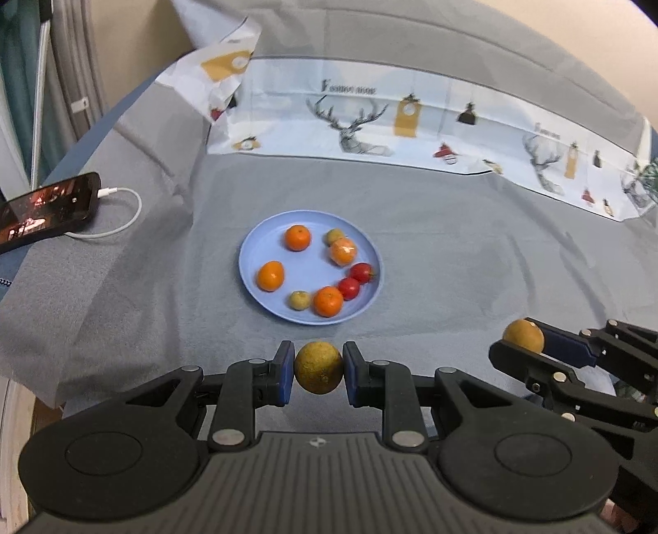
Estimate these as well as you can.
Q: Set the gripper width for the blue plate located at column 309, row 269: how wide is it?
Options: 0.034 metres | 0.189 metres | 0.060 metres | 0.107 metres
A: 0.189 metres
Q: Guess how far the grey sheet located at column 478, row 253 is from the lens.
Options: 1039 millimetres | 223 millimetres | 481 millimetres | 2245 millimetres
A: 481 millimetres
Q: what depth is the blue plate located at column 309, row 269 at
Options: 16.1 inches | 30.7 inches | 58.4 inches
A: 16.1 inches
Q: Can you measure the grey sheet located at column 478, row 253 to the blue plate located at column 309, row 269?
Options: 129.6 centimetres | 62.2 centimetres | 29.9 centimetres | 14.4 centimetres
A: 29.9 centimetres
